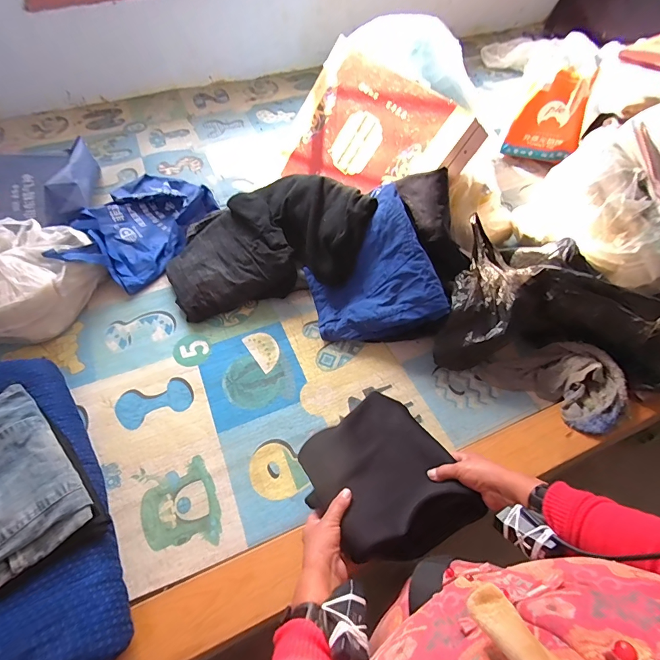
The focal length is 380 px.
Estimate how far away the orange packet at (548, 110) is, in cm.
112.9
